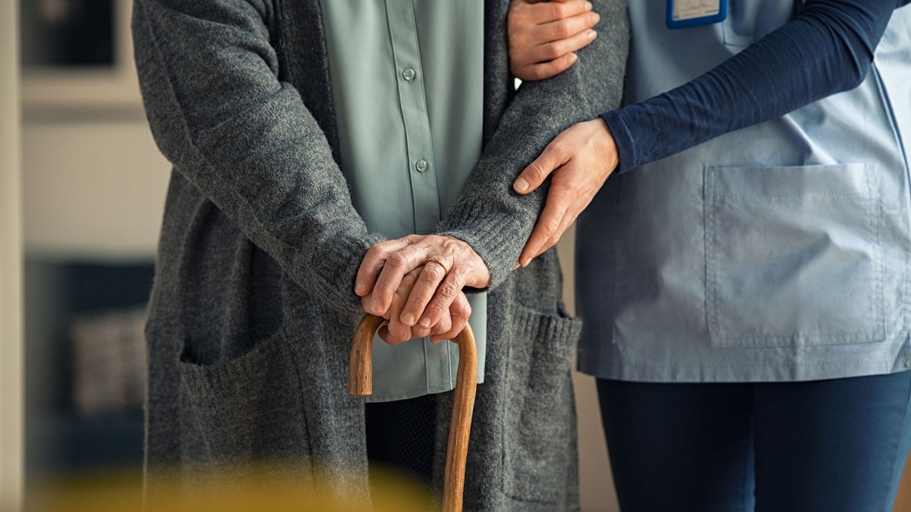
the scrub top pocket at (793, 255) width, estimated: 0.19 metres
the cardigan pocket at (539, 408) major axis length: 0.21 metres
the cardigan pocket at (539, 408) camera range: 1.50 metres
